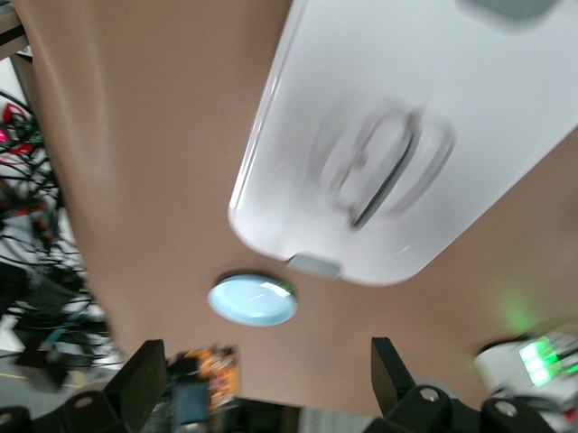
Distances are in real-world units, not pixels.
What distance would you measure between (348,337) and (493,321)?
0.325 metres

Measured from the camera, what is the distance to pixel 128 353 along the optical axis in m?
1.085

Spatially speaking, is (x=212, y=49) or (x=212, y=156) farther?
(x=212, y=156)

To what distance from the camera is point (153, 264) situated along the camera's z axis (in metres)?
0.726

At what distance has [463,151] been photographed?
0.295 metres

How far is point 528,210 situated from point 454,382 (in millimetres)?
690

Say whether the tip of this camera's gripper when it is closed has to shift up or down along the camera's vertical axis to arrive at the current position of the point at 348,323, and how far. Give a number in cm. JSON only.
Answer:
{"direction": "down", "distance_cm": 18.6}

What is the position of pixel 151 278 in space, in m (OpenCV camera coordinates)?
(-0.306, 0.133, 0.763)

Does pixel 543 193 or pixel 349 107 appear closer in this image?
pixel 349 107

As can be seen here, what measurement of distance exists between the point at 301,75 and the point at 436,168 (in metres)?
0.146

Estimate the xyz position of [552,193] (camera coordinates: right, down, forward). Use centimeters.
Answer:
(37.9, -3.5, 50.2)

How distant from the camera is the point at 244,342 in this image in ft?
3.094

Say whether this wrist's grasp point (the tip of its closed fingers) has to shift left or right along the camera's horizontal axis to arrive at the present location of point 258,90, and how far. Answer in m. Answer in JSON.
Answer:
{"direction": "left", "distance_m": 0.030}

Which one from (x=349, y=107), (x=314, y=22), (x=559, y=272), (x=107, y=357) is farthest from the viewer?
(x=107, y=357)

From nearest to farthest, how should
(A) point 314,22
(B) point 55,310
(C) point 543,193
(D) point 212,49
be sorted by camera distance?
(A) point 314,22
(D) point 212,49
(C) point 543,193
(B) point 55,310

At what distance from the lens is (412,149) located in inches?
10.34

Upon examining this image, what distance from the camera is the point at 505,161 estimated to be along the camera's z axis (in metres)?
0.299

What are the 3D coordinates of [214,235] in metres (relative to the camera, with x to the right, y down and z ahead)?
(-0.140, 0.033, 0.640)

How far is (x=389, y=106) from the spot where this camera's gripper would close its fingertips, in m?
0.204

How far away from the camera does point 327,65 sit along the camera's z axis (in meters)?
0.255

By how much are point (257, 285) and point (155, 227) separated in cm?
23.2

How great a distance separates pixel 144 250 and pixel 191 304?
20.0 centimetres

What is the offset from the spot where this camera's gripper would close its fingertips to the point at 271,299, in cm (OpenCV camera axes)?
(-3.2, 12.0, 60.0)

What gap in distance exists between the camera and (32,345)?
102.2 centimetres

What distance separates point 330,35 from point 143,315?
0.857 metres

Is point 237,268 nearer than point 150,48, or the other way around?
point 150,48

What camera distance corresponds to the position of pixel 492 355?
804mm
